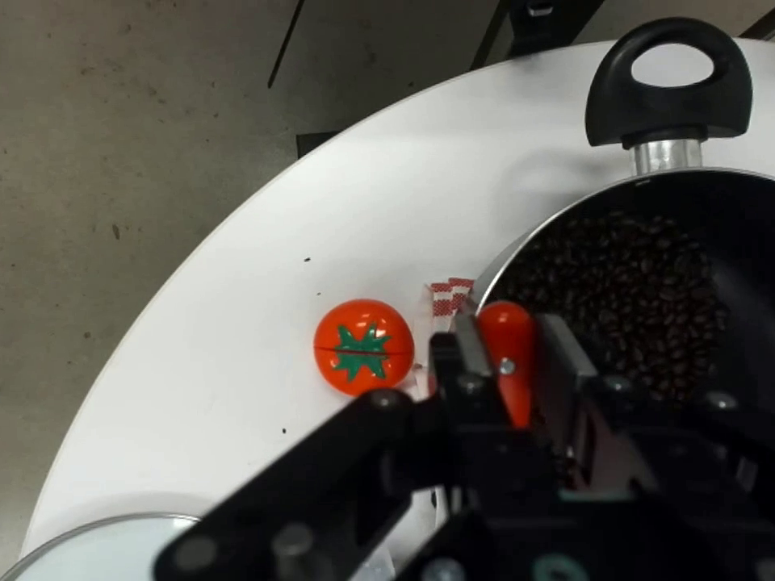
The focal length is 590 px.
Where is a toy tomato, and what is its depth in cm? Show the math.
Position in the image: (362, 337)
Endpoints: (315, 357), (410, 334)
Size in the image = √((410 − 315)² + (357 − 334)²) = 98 px
True size ≈ 5.8 cm
Distance from the camera = focal length × true size ÷ size in the image = 590 × 5.8 ÷ 98 = 34.9 cm
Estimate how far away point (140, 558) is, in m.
0.358
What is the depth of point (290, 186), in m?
0.369
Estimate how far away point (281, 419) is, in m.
0.375
